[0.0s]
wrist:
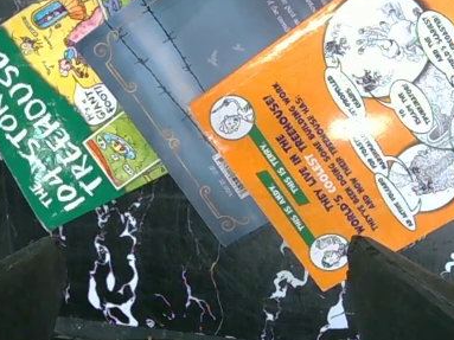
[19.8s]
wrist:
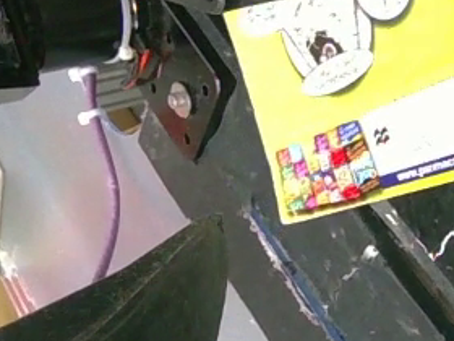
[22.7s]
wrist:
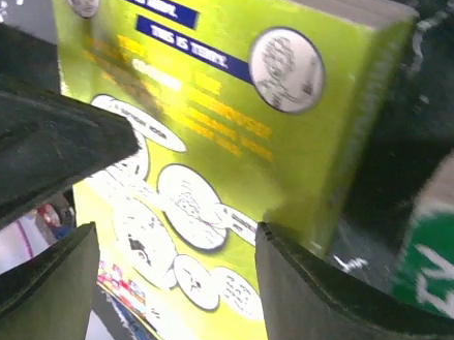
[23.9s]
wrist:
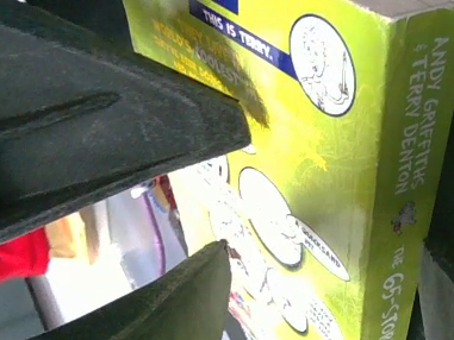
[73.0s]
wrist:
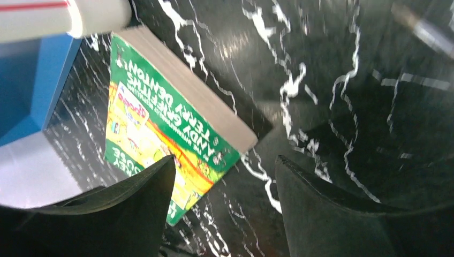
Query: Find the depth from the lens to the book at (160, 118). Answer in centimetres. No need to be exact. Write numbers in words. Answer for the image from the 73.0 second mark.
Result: Nineteen centimetres.
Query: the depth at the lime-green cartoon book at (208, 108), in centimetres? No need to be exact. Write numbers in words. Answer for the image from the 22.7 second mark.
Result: Fourteen centimetres.
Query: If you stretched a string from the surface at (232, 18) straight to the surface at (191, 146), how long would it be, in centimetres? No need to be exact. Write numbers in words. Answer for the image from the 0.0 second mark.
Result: Seven centimetres.
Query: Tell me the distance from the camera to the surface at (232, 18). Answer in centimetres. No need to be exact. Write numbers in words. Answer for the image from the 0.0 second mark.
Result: Twenty-seven centimetres.
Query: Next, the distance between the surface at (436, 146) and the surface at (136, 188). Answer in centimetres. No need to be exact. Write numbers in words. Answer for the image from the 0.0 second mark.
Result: Nineteen centimetres.
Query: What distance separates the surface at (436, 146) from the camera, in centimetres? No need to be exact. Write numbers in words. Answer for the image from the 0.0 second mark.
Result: Twenty-six centimetres.
